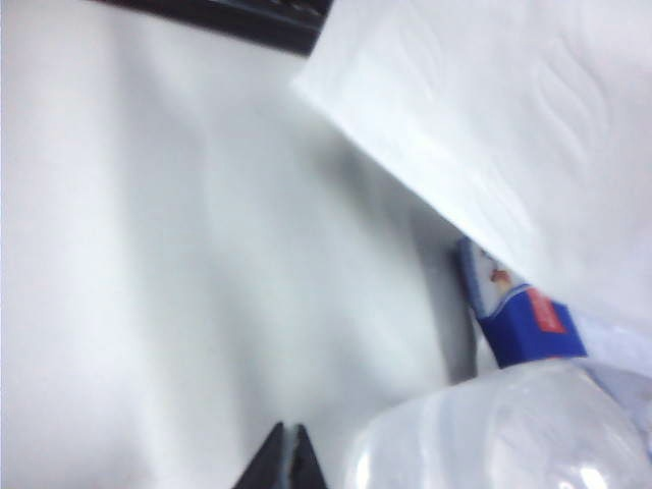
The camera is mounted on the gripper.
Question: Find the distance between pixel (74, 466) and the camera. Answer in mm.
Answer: 127 mm

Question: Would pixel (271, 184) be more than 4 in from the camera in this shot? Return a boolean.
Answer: true

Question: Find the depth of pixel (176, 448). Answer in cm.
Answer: 14.3 cm

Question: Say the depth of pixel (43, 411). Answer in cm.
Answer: 12.9 cm

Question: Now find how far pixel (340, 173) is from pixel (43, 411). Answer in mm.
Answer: 167 mm

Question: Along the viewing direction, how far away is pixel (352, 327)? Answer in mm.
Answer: 203 mm

